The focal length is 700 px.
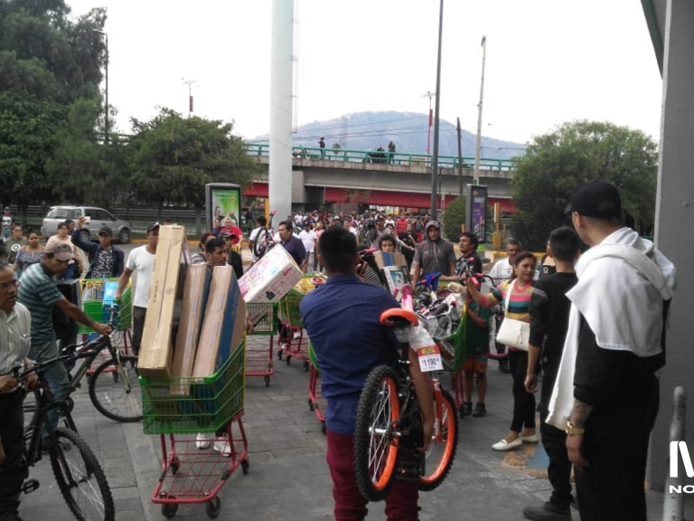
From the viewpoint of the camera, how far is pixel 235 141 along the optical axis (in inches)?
1476

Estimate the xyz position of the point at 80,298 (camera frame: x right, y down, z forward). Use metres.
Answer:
(-3.23, 0.45, 8.44)

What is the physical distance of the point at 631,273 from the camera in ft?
9.74

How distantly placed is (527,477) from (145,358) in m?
3.19

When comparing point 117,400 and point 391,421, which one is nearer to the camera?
point 391,421

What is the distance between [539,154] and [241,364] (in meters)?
28.4

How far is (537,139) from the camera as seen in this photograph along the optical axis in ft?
107

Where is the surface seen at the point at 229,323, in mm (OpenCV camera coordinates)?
(-851, 453, 5025)

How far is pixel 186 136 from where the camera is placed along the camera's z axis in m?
35.8

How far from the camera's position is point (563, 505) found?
480cm

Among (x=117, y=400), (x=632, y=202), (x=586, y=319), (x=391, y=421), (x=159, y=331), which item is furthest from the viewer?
(x=632, y=202)

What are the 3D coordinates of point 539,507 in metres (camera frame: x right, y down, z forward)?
(1.35, 1.73, 4.87)

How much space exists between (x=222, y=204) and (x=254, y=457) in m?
14.8

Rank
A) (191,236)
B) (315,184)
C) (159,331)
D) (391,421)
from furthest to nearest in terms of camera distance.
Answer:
(315,184)
(191,236)
(159,331)
(391,421)

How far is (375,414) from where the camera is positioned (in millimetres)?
3395

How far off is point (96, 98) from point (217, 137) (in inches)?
290

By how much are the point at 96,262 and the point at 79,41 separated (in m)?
38.8

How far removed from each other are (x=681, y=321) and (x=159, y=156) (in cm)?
3358

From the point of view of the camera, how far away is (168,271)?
4.96 meters

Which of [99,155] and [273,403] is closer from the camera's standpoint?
[273,403]

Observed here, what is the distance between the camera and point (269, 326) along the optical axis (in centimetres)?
871

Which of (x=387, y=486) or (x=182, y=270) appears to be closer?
(x=387, y=486)

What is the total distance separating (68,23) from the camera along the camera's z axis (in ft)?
146
